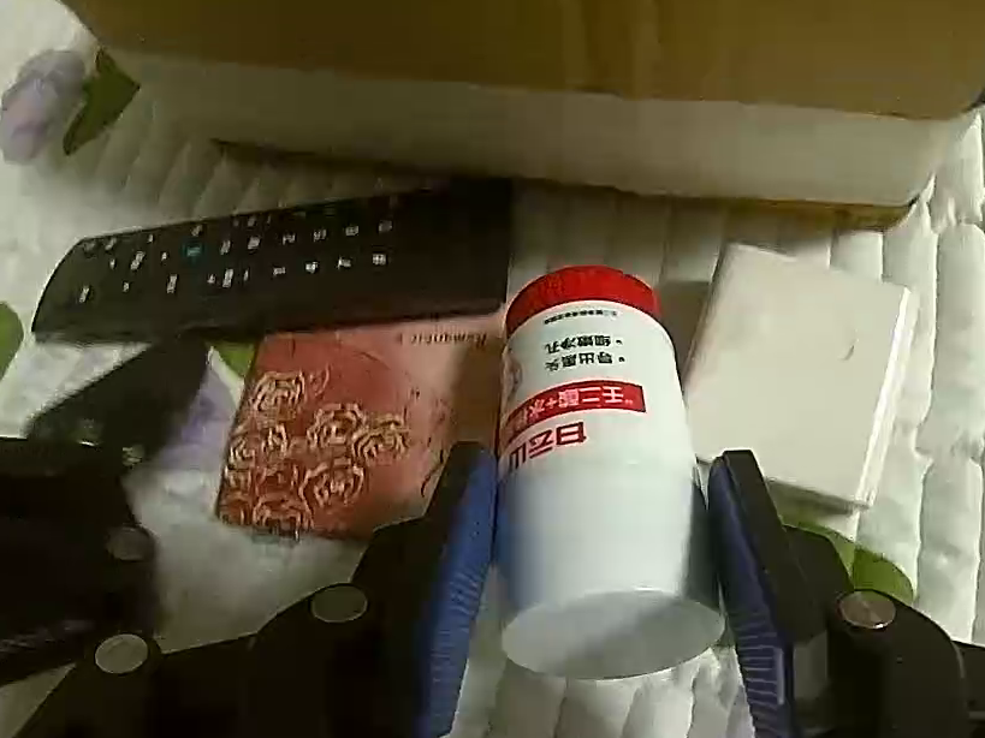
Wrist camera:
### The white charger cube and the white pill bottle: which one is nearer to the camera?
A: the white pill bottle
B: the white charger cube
A

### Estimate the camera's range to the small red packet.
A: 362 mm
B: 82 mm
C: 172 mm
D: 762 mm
C

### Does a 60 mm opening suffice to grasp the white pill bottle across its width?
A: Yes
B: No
A

